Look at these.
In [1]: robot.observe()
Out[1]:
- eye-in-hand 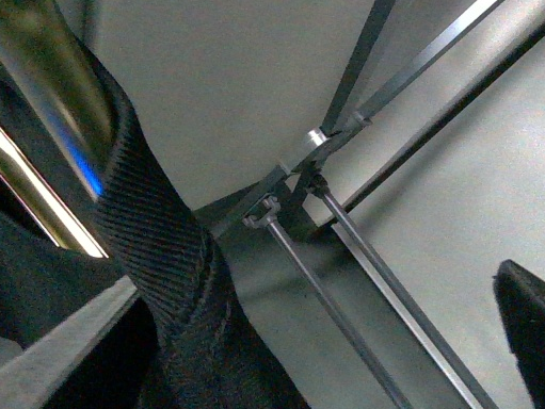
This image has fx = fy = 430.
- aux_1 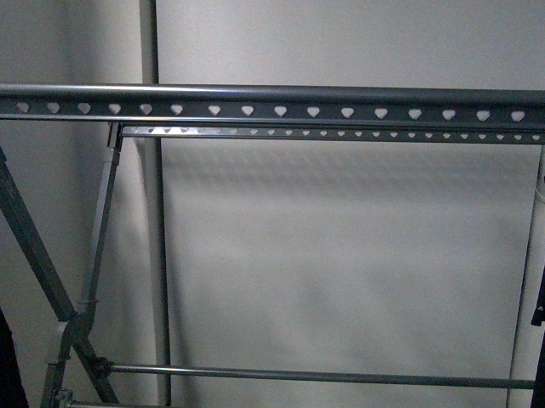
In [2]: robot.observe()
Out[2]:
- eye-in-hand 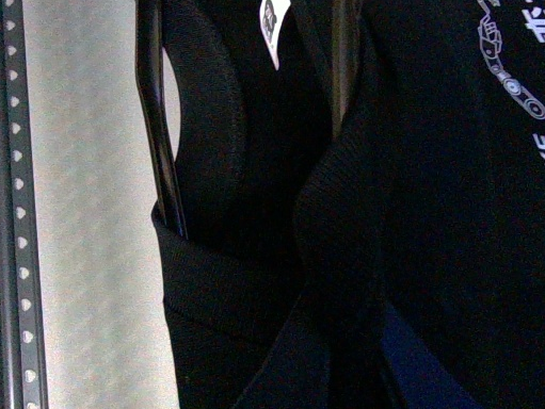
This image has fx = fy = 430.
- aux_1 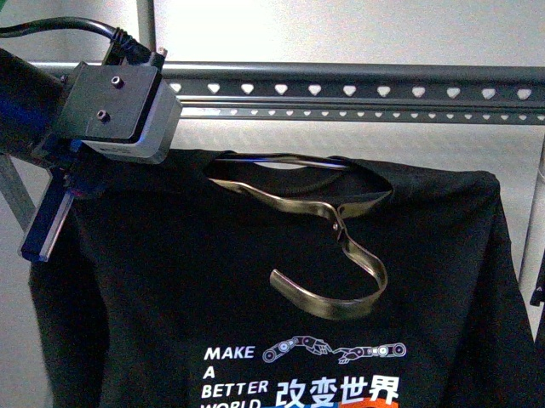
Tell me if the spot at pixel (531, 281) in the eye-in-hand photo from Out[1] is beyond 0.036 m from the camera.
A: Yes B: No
A: Yes
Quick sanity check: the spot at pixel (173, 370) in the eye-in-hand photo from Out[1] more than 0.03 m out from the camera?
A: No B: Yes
B: Yes
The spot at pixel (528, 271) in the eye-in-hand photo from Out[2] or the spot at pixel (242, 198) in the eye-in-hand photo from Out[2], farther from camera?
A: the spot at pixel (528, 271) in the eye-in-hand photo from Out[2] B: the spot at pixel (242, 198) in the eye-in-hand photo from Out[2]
A: the spot at pixel (528, 271) in the eye-in-hand photo from Out[2]
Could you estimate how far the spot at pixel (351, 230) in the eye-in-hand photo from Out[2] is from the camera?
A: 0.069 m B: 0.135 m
A: 0.069 m
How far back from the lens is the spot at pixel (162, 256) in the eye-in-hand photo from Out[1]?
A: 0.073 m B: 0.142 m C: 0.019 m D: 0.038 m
A: 0.073 m
